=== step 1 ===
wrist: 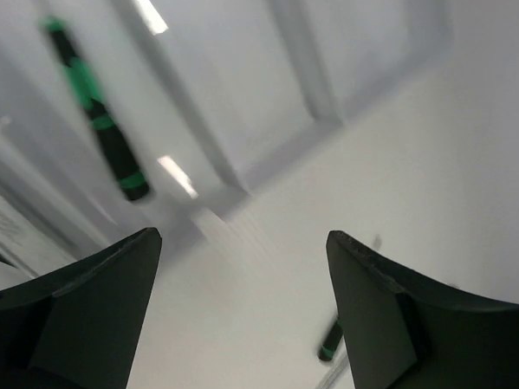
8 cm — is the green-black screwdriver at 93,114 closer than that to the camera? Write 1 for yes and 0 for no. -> 0
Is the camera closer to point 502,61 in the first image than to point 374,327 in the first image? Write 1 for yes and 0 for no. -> 0
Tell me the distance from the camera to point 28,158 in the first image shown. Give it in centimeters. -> 17 cm
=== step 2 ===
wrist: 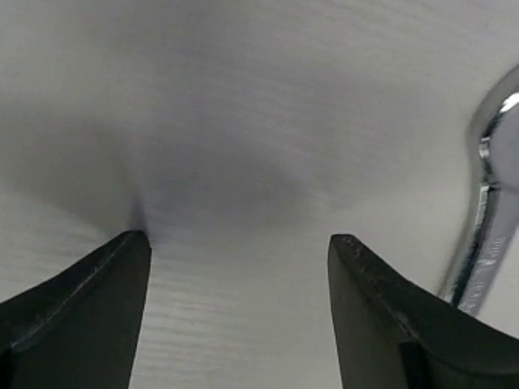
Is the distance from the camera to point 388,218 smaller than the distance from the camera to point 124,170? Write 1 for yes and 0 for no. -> 0
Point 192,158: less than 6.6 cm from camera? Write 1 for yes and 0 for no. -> 0
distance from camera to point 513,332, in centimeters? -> 21 cm
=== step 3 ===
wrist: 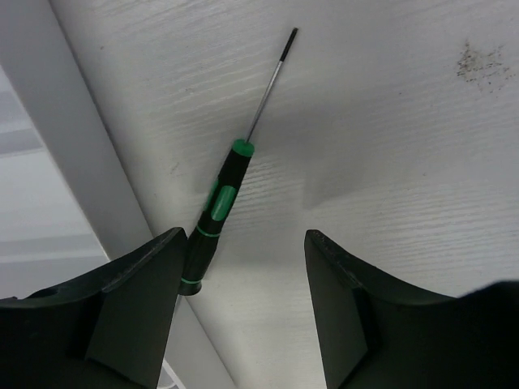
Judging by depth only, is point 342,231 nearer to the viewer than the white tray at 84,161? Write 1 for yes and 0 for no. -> 0
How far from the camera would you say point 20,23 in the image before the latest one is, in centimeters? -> 11 cm
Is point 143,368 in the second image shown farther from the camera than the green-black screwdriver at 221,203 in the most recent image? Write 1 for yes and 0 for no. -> 1
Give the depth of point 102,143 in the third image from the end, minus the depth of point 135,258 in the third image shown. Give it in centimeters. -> 7 cm
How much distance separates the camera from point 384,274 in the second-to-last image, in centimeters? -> 11 cm
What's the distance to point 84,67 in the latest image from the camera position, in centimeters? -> 13 cm
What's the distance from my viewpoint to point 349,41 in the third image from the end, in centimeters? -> 23 cm
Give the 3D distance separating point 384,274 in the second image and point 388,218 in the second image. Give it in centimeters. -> 6 cm
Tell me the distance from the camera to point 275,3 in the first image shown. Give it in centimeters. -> 20 cm
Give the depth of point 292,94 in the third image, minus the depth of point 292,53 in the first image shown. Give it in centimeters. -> -8 cm
